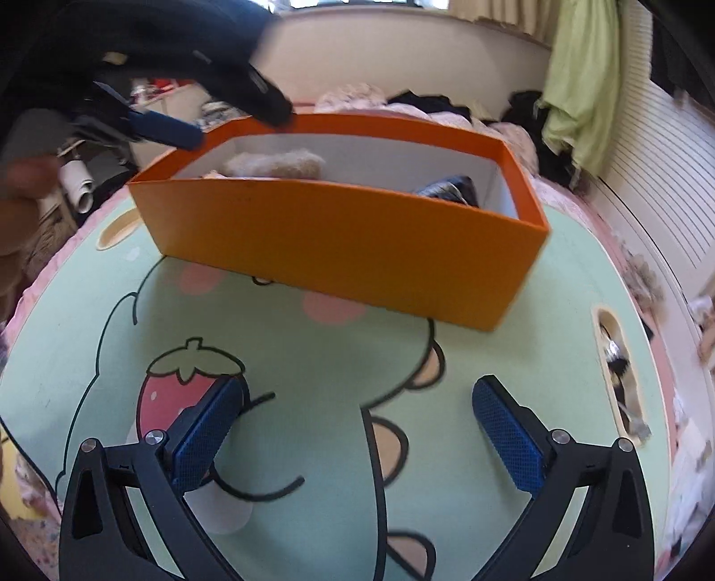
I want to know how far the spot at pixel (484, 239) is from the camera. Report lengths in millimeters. It's 102 mm away.
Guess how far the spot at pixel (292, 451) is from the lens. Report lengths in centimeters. It's about 10.1 cm away.
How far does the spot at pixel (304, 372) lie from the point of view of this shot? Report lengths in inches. 5.0 in.
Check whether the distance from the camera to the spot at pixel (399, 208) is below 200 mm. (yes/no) yes
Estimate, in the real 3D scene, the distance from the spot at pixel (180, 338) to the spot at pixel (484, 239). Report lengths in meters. 0.162 m or so.
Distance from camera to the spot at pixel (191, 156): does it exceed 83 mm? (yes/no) yes
